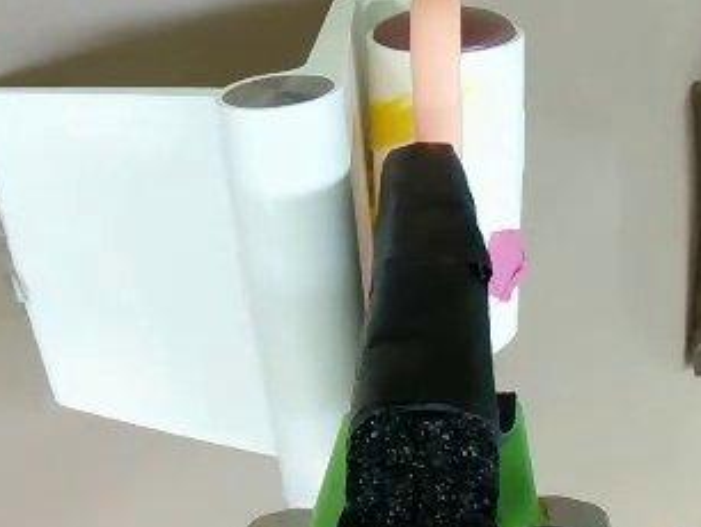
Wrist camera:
closer one? pixel (5, 209) / pixel (562, 363)
pixel (5, 209)
Give an estimate of the distance between pixel (33, 317) and pixel (90, 223). I need it in centimetres. A rough figure will do. Leave out the unit.
5
Please report the distance between the lens and pixel (200, 289). I need it in centimetres. A rough figure will do. Leave out the unit.
20
Tell me how far it is between pixel (200, 289) and pixel (42, 5). I need it in centimetres. A rough figure will do. Leave out the unit.
9
